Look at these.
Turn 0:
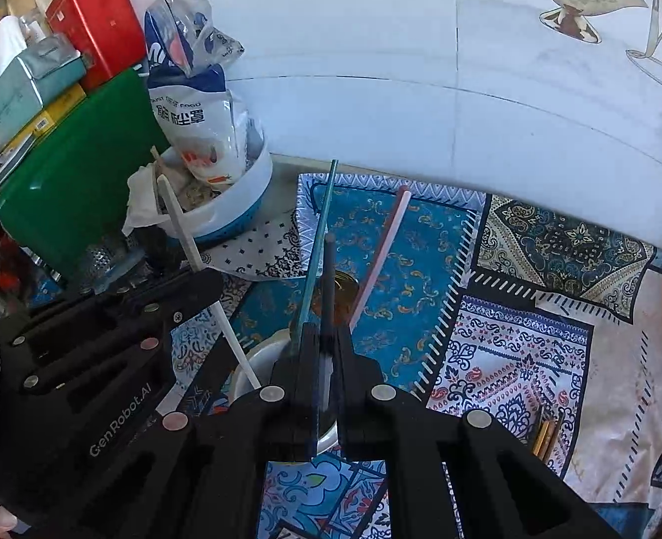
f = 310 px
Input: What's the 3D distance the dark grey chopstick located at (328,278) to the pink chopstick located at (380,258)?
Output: 5.2 centimetres.
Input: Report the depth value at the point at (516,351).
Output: 26.3 centimetres.
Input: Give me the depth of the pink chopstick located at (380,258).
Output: 15.7 centimetres.
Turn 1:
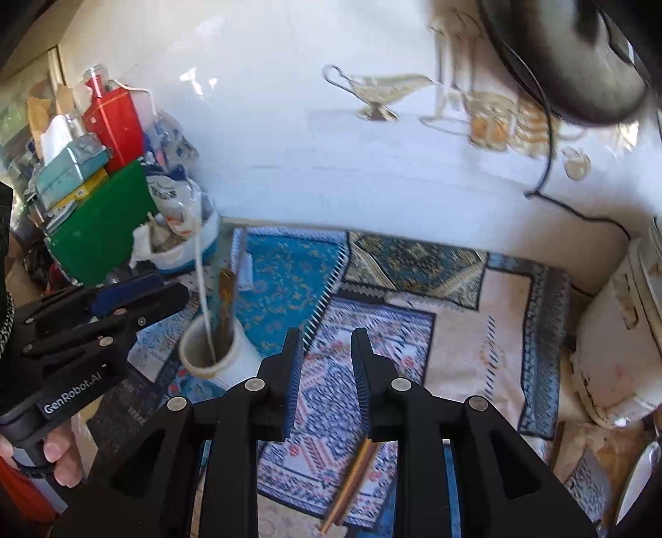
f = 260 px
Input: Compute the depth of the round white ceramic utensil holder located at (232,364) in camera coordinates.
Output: 27.0 centimetres.
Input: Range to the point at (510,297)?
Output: 34.2 centimetres.
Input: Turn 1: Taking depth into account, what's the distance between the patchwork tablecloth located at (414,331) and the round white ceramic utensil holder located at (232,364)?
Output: 25.7 centimetres.
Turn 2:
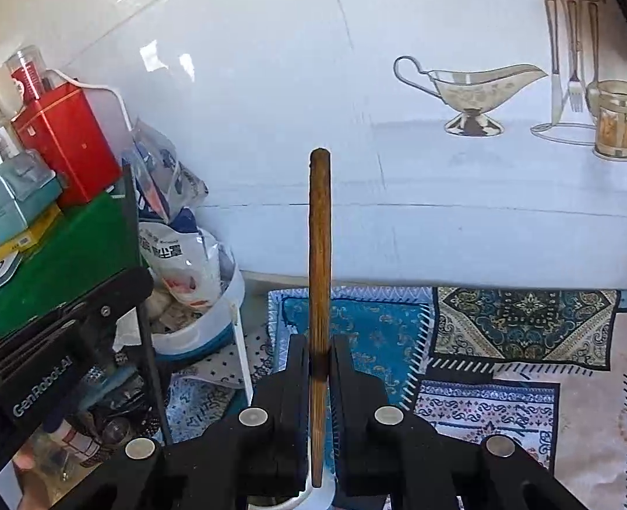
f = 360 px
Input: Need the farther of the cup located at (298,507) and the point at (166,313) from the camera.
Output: The point at (166,313).
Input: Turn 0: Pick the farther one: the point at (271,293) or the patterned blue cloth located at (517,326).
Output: The point at (271,293).
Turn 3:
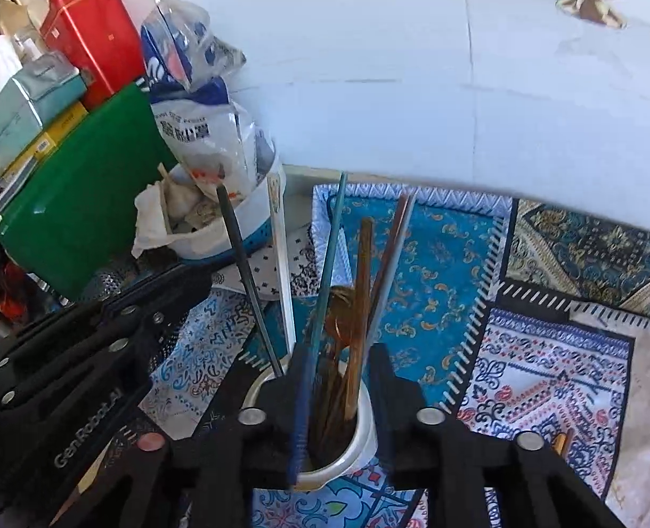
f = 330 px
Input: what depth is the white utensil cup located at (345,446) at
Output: 18.0 centimetres.
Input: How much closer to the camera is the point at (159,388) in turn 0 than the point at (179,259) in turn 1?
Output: 32.6 centimetres.
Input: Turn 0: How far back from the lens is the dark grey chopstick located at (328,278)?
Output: 11.3 centimetres.
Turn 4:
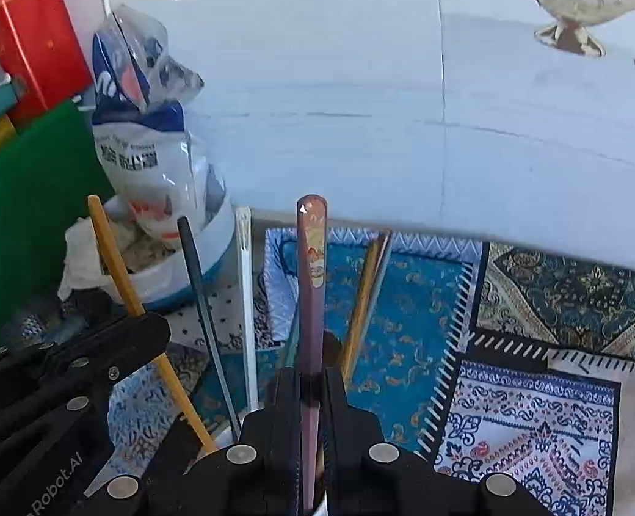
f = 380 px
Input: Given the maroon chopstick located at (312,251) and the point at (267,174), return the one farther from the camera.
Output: The point at (267,174).
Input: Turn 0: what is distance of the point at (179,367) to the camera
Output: 31.7 centimetres.
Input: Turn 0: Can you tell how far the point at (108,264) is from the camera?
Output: 34.1 centimetres.
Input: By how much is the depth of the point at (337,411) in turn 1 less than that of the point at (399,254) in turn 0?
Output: 5.1 centimetres.
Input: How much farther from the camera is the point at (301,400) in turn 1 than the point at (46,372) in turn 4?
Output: 20.6 centimetres.
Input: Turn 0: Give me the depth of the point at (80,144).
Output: 27.6 centimetres.
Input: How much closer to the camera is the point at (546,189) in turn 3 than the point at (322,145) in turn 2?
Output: 9.7 centimetres.
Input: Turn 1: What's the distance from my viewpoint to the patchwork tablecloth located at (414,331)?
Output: 35.8 centimetres.
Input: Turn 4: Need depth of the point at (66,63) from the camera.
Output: 35.1 centimetres.
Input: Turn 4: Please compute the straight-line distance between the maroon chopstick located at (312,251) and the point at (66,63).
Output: 46.7 centimetres.
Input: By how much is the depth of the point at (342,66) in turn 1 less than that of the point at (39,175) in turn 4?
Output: 10.9 centimetres.
